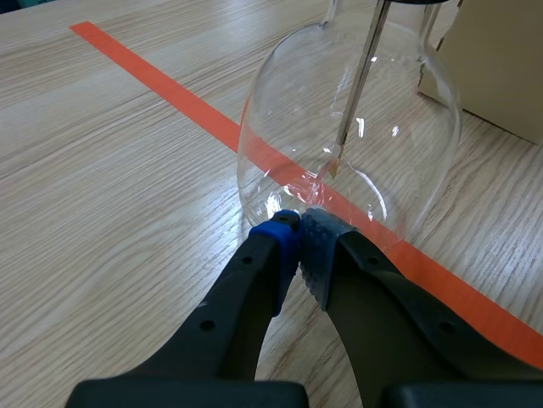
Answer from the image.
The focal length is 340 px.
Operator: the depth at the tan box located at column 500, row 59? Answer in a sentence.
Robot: The tan box located at column 500, row 59 is at a depth of 22.2 cm.
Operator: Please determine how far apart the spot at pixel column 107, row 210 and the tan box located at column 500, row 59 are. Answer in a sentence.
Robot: Between the spot at pixel column 107, row 210 and the tan box located at column 500, row 59, the distance is 26.7 cm.
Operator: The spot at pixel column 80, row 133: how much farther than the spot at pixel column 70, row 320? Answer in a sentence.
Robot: Measured from the camera, the spot at pixel column 80, row 133 sits behind the spot at pixel column 70, row 320 by 7.1 cm.
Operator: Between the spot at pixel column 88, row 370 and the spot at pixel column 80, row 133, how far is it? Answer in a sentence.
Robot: A string stretched from the spot at pixel column 80, row 133 to the spot at pixel column 88, row 370 would measure 15.1 cm.
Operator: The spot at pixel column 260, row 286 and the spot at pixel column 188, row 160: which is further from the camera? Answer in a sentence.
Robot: Of the spot at pixel column 260, row 286 and the spot at pixel column 188, row 160, the more distant from the viewpoint is the spot at pixel column 188, row 160.
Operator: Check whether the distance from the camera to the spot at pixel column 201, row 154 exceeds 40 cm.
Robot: No
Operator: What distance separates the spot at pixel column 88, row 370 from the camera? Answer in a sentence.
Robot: The camera sees the spot at pixel column 88, row 370 at a depth of 13.4 cm.
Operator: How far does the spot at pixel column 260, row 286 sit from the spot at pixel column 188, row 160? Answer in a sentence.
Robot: The segment joining the spot at pixel column 188, row 160 and the spot at pixel column 260, row 286 has a length of 14.0 cm.
